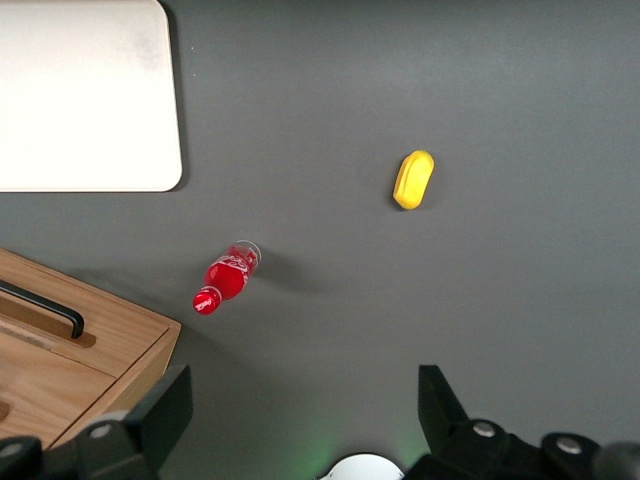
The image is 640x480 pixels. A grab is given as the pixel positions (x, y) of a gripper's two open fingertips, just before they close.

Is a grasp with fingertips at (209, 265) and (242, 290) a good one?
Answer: No

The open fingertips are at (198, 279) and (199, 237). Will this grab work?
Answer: No

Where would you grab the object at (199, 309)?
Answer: [[195, 282], [228, 307]]

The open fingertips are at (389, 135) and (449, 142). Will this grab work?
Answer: No

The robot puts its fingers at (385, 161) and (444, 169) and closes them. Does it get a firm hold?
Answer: Yes

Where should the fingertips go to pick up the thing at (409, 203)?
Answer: [[391, 172], [429, 184]]

